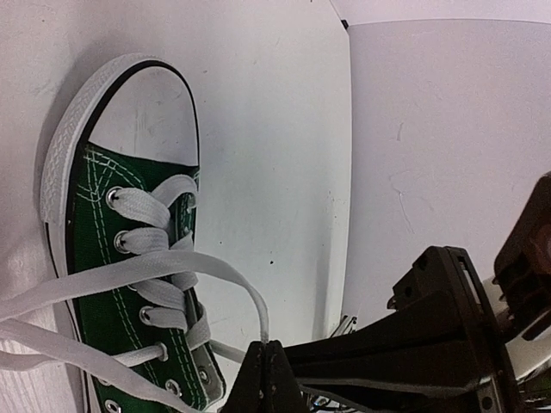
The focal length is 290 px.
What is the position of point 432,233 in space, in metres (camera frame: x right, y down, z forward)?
(0.366, 0.072, 0.580)

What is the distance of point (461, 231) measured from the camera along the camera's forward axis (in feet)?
1.802

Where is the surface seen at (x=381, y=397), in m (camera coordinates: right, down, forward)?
(0.053, 0.090, 0.107)

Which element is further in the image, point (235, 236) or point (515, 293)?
point (235, 236)

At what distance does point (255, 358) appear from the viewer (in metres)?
0.078

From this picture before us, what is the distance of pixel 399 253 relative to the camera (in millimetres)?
614

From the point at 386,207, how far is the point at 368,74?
0.336 meters

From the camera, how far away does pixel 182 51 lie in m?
0.186

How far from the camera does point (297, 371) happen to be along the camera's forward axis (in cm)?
9.3

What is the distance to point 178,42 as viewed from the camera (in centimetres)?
18.1

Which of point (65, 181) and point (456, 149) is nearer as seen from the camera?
point (65, 181)

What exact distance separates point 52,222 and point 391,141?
0.668 metres

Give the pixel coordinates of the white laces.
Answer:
(156, 269)

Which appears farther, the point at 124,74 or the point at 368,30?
the point at 368,30

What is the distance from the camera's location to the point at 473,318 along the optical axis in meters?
0.096

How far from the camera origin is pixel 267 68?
294 millimetres

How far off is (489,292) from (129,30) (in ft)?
0.811

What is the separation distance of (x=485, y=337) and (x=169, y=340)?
0.136 metres
